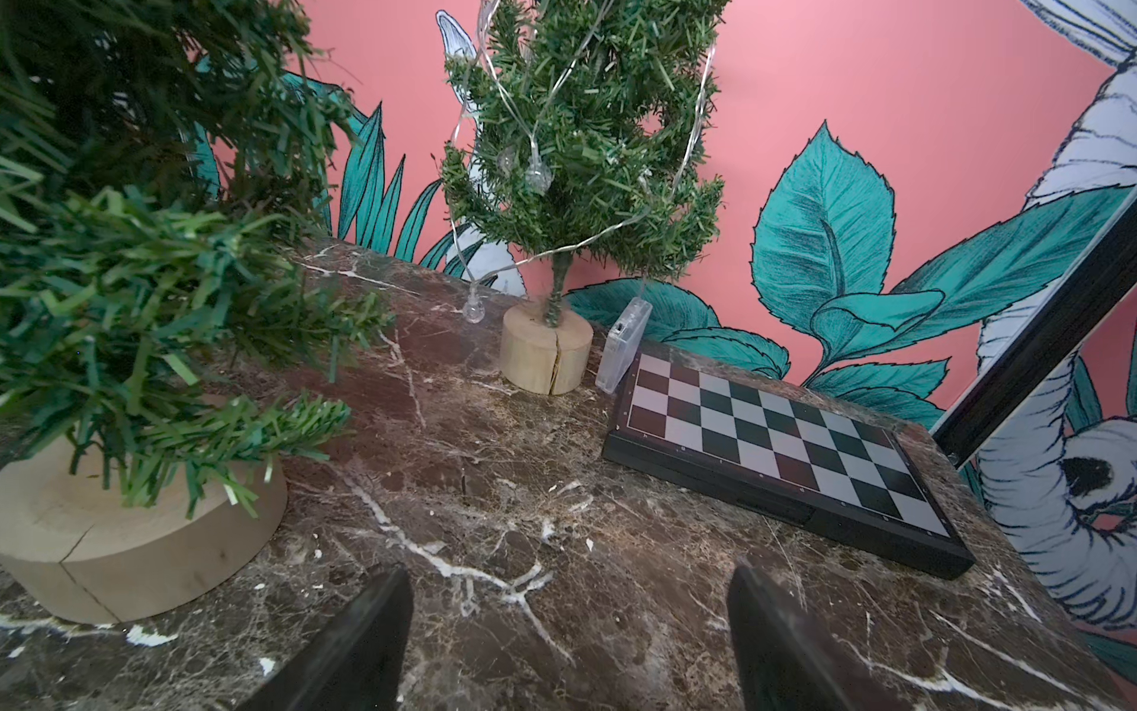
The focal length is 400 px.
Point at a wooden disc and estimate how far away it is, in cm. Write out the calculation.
Location: (542, 354)
Endpoints: (501, 343), (588, 354)
Size in the image = sqrt((588 - 501)^2 + (354 - 343)^2) = 88 px
Physical size: about 8.6 cm
Depth = focal length * physical size / size in the image = 400 * 8.6 / 88 = 39.1 cm
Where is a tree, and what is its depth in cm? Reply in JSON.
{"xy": [625, 57], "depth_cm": 25.2}
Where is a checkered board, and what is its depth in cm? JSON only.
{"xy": [776, 455], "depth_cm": 34.4}
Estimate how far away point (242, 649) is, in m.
0.192
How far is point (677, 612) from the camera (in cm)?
24.9
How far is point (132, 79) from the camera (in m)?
0.119
